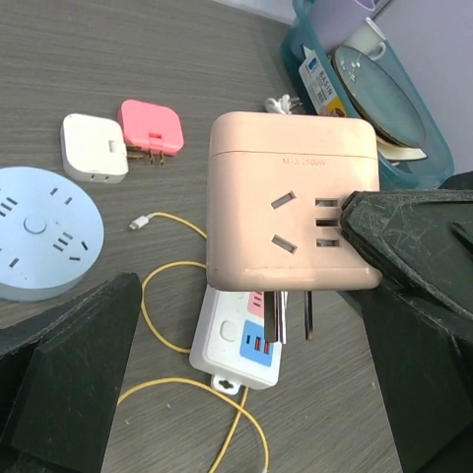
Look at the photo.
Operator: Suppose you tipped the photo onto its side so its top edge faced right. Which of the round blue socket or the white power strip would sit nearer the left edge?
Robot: The white power strip
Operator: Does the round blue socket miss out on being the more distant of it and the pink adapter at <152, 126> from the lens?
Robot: Yes
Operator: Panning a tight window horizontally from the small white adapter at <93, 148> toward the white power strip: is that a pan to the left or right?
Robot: Right
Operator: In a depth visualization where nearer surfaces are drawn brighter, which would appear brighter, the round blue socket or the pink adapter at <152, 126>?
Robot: The round blue socket
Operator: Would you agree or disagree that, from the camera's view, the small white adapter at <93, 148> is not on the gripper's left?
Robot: Disagree
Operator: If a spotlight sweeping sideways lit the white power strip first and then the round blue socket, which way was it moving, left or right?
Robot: Left
